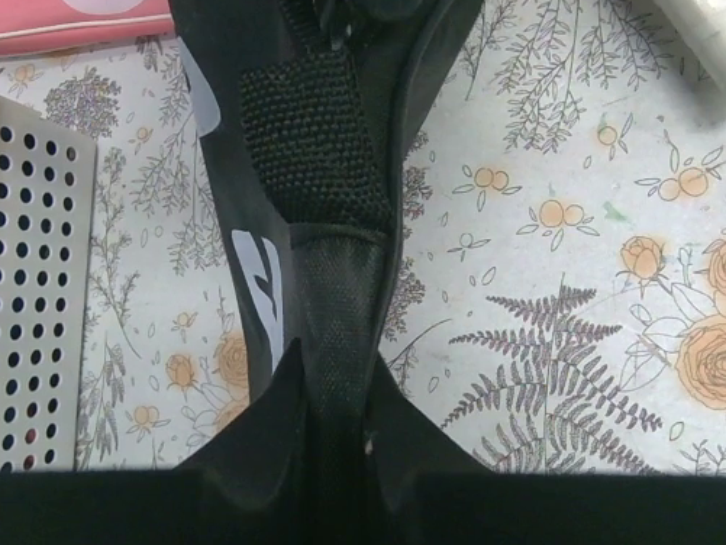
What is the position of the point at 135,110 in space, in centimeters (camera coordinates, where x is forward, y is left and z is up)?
(38.0, 14.0, 9.9)

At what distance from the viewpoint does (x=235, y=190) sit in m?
0.21

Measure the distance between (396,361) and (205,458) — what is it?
0.24 m

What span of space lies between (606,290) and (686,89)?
3.78 inches

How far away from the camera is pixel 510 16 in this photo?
0.31 metres

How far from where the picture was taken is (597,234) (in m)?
0.29

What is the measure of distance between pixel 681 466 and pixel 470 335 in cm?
10.7

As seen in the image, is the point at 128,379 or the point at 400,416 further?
the point at 128,379

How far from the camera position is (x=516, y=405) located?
0.29 m

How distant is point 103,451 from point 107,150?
18.6cm

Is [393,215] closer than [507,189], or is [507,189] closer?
[393,215]

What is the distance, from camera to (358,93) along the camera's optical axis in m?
0.10

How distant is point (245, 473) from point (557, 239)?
0.807ft

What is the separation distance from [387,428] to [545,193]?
22.8 cm

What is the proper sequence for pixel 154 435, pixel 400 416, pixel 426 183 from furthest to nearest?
pixel 154 435, pixel 426 183, pixel 400 416

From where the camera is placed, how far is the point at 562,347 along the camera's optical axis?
29.0cm

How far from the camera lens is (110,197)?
0.38 m

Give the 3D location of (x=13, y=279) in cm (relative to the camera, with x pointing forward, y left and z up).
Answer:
(32.8, 18.8, -0.3)

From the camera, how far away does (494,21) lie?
0.31 metres

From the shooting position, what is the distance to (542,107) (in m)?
0.30

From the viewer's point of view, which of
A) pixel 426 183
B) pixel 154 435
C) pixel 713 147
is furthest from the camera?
pixel 154 435

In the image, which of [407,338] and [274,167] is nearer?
[274,167]

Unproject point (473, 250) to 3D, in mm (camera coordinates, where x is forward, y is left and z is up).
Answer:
(306, -54, 11)
